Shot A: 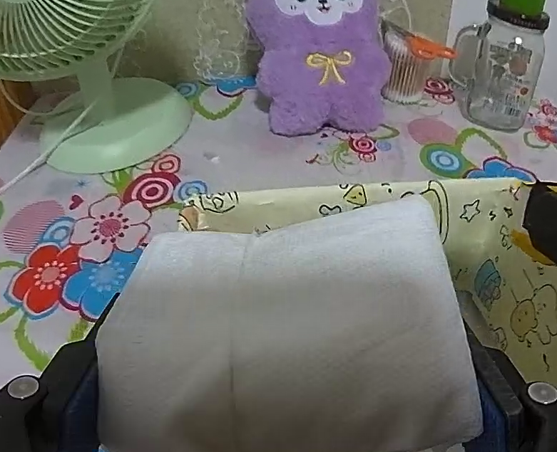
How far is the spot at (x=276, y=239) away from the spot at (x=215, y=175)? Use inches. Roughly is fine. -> About 11 inches
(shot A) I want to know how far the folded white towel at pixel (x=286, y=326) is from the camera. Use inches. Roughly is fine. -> About 3 inches
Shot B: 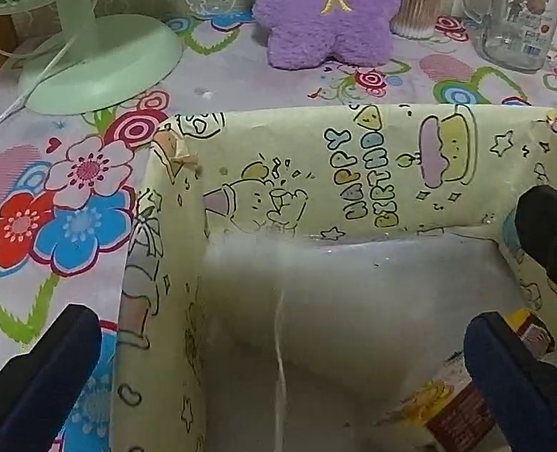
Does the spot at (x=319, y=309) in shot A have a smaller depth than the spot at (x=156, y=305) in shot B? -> Yes
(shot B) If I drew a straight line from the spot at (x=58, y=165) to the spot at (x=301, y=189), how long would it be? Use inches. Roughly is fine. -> About 8 inches
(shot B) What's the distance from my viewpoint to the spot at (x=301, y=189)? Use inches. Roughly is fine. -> About 8 inches
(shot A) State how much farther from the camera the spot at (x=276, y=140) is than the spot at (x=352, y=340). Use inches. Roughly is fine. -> About 14 inches
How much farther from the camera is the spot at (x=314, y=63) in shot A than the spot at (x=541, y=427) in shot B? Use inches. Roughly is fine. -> 13 inches
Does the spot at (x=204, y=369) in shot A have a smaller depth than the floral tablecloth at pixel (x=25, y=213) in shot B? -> Yes
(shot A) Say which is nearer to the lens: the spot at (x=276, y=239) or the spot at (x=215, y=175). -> The spot at (x=276, y=239)
